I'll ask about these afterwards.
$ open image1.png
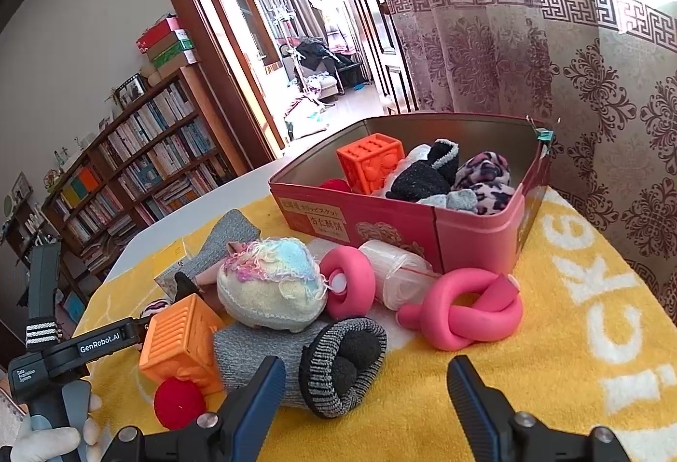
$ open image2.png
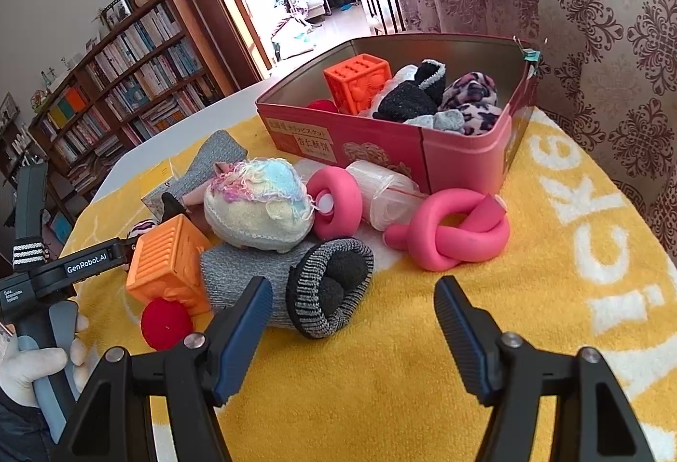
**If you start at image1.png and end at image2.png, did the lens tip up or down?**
down

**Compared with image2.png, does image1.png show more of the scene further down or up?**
up

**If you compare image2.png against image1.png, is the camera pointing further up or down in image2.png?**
down

